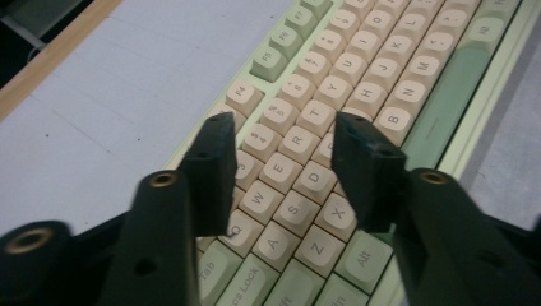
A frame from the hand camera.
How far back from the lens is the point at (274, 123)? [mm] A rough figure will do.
Close to 154mm.
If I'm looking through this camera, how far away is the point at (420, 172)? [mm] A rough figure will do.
The depth is 80mm.
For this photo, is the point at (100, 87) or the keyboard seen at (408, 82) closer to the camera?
Closer: the keyboard seen at (408, 82)
